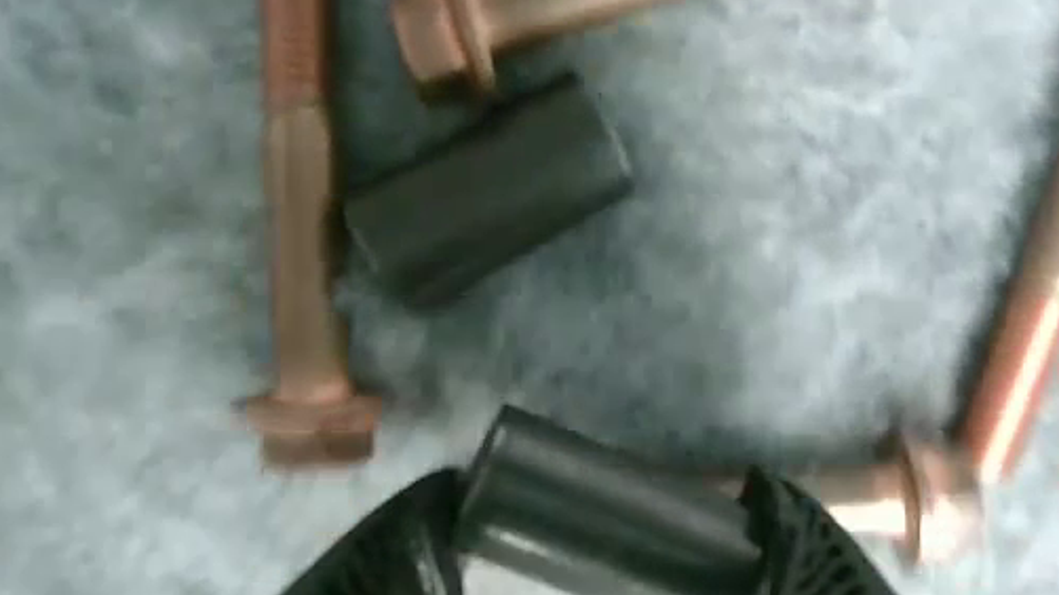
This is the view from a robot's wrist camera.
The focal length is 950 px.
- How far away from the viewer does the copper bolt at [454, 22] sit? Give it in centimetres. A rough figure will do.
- 11 centimetres.
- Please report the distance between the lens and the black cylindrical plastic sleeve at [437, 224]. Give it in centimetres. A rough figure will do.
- 12 centimetres.
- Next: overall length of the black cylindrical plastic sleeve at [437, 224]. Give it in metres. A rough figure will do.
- 0.03 metres.
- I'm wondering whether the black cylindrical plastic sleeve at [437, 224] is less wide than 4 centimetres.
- Yes.
